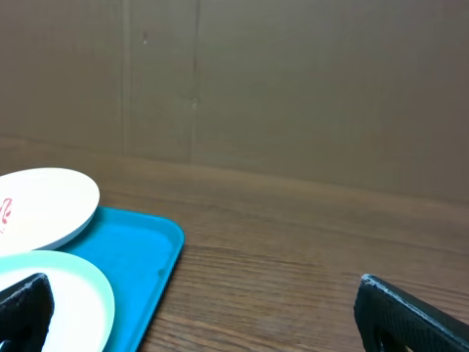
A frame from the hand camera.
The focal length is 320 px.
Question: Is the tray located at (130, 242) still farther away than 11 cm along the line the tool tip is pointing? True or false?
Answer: true

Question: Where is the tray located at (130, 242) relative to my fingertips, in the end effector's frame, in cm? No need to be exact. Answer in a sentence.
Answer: The gripper should go 9 cm to the left, 17 cm down and 26 cm forward.

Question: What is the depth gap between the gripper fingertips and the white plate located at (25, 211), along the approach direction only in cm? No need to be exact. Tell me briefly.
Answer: Close to 30 cm.

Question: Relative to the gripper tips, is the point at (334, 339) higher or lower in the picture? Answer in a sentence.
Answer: In the picture, the point at (334, 339) appears lower than the gripper tips.

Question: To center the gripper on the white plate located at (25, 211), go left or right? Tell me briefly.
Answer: Left, judging by the image.

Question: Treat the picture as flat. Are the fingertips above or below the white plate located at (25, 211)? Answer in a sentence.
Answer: In the picture, the fingertips are below the white plate located at (25, 211).

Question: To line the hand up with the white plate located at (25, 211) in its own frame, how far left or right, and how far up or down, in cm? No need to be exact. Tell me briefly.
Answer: Move 25 cm to the left and 16 cm down.

